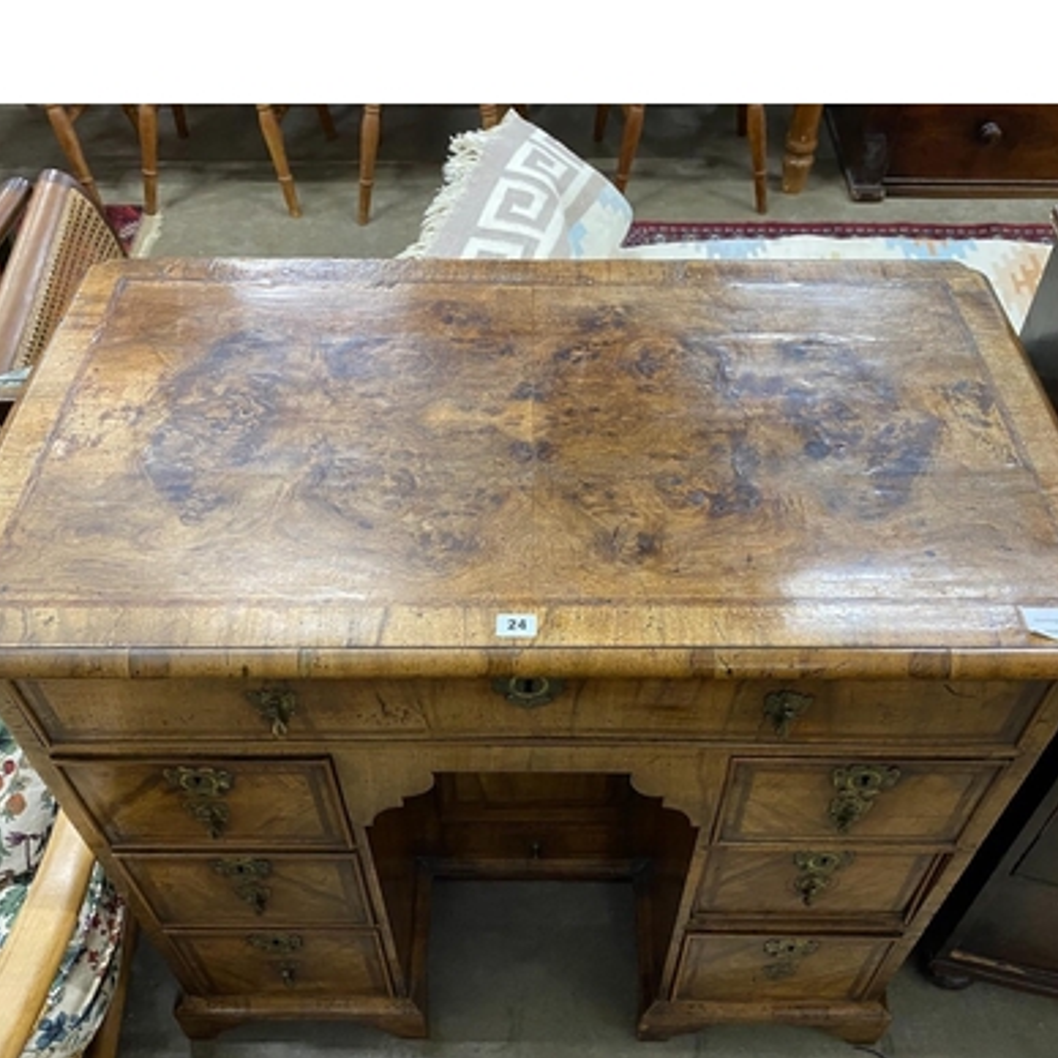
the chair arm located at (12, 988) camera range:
38 inches
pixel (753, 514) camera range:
36 inches
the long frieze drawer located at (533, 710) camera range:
36 inches
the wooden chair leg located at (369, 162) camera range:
82 inches
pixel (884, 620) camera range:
34 inches
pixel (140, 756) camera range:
37 inches
